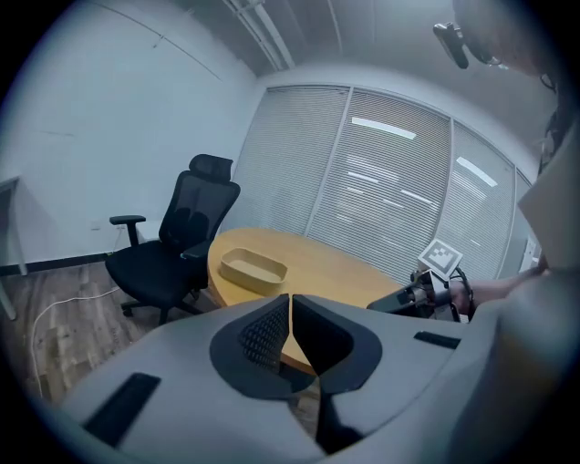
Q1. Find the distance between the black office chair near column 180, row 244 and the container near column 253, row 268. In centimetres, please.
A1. 84.6

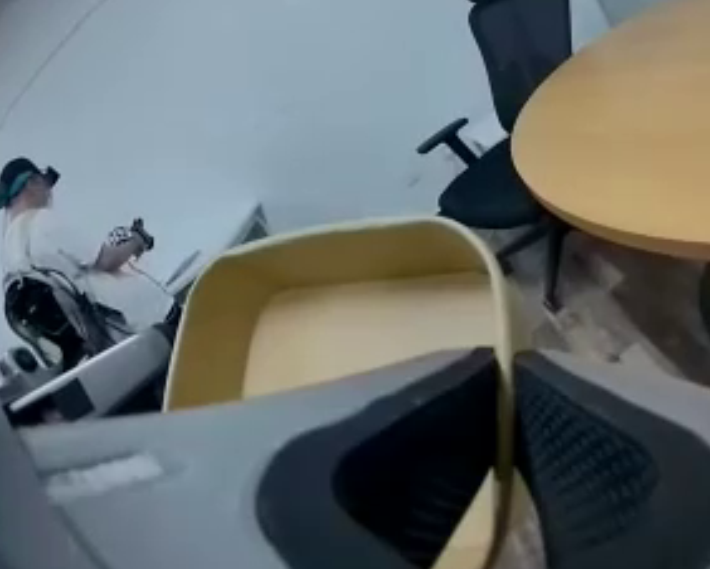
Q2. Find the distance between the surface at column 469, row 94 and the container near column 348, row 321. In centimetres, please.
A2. 214.1

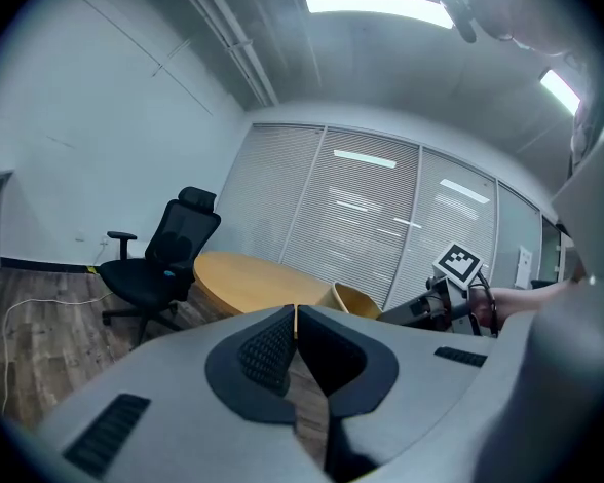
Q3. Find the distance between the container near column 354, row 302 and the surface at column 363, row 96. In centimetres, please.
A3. 273.8

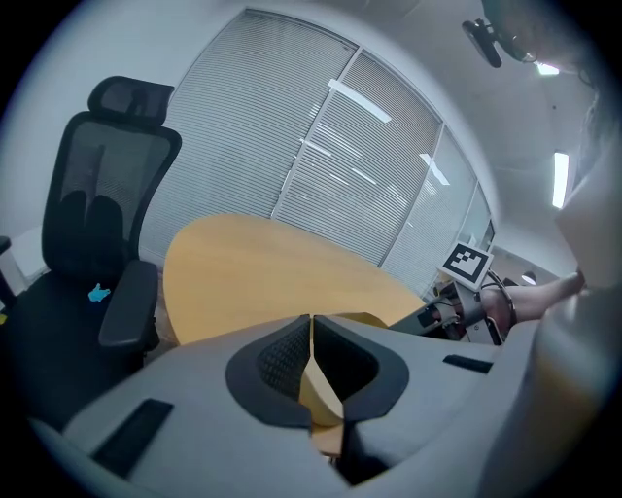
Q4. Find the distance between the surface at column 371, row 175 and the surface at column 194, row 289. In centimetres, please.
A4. 135.3

